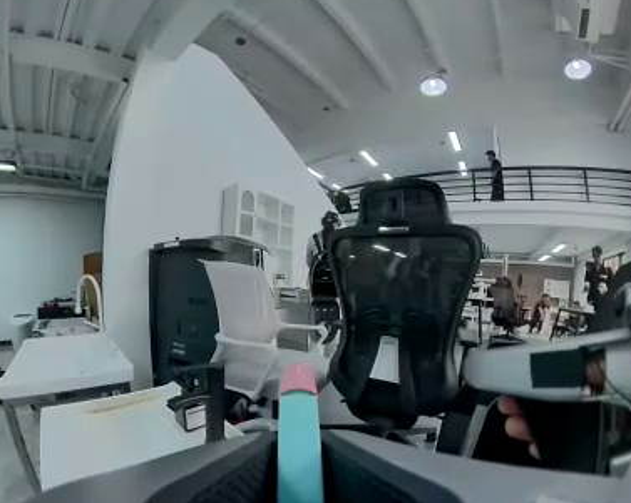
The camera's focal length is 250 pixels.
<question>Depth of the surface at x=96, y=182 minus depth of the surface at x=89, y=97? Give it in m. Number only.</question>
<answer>1.4</answer>
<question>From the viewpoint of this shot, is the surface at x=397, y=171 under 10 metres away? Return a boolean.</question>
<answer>True</answer>
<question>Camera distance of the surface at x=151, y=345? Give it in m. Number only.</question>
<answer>1.3</answer>
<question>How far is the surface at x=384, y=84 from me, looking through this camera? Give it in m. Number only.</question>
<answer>5.2</answer>
